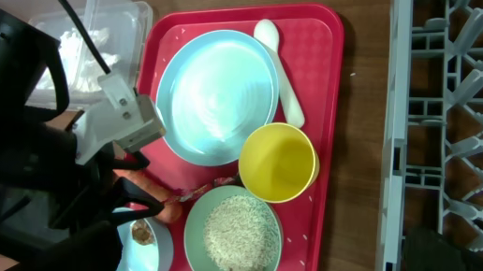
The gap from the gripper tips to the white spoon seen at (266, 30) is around 34.4 cm.
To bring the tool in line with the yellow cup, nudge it right.
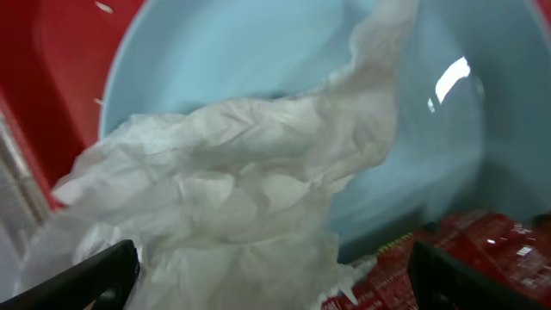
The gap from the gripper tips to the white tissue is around 4.1 cm.
